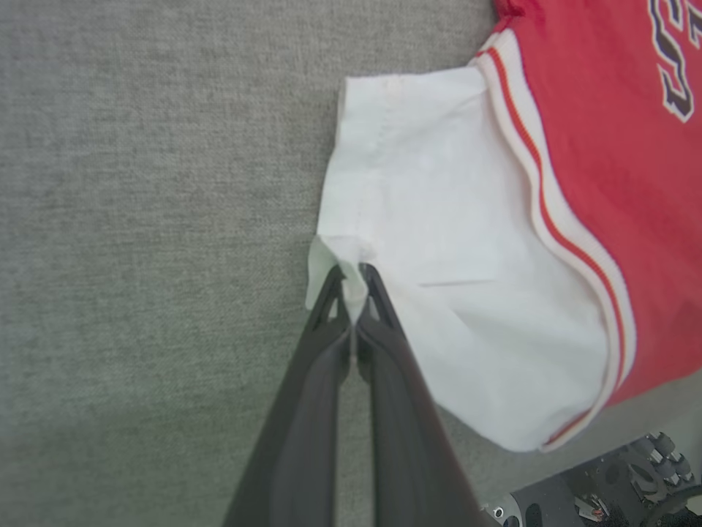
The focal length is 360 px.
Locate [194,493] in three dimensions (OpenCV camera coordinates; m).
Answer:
(-0.049, 0.072, 0.109)

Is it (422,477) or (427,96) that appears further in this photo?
(427,96)

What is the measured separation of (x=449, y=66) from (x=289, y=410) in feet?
0.386

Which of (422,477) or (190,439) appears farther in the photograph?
(190,439)

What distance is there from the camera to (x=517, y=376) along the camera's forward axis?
0.130 m

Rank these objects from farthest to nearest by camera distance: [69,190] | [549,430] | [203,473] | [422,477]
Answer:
[549,430] → [203,473] → [69,190] → [422,477]

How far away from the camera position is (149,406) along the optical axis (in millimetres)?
100

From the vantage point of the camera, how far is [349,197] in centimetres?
11.1

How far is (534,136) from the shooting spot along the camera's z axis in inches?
4.99

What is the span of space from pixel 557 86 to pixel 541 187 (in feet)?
0.127

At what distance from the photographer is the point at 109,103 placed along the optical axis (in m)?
0.087

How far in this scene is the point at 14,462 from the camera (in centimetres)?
9.0

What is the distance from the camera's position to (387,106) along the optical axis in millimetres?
103

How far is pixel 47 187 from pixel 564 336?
0.543ft

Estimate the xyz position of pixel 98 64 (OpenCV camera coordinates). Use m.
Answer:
(-0.065, -0.051, 0.085)

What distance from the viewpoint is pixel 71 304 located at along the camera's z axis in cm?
9.0

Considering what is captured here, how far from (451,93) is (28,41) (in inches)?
4.49

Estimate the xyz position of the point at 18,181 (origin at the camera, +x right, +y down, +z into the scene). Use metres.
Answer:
(-0.083, -0.020, 0.082)

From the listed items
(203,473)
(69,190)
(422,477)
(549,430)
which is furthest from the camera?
(549,430)

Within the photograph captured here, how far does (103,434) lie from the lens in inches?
3.81

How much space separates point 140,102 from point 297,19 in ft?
0.167

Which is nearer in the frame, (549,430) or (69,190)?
(69,190)

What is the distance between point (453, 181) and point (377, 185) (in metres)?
0.028
